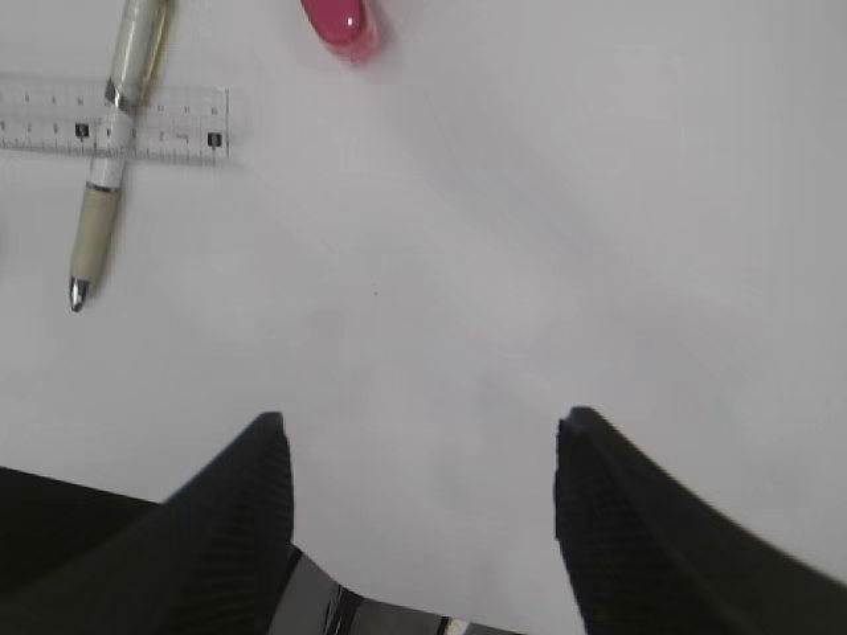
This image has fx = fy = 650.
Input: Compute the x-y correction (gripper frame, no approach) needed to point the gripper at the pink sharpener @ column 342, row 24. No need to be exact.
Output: left by 2 centimetres; up by 6 centimetres
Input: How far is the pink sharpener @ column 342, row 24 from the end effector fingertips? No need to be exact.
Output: around 15 centimetres
